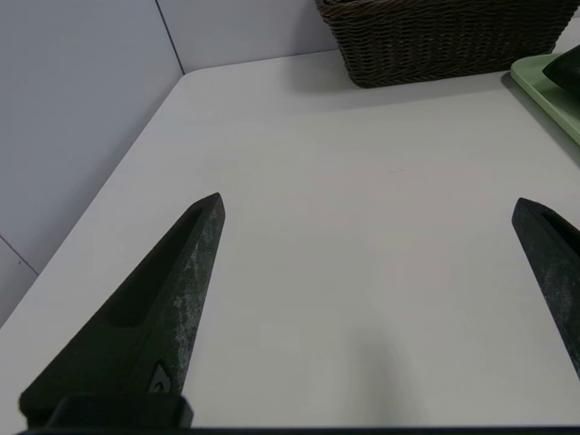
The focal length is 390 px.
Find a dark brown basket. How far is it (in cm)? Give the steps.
Position in the image: (408, 40)
Endpoints: (338, 43), (554, 43)
Size in pixels = 554 - 338 = 216 px
Real size ≈ 24.4 cm
Depth = focal length · real size / size in pixels = 390 · 24.4 / 216 = 44.1 cm
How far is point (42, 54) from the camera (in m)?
0.332
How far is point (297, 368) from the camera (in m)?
0.204
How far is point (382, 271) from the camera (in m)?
0.247
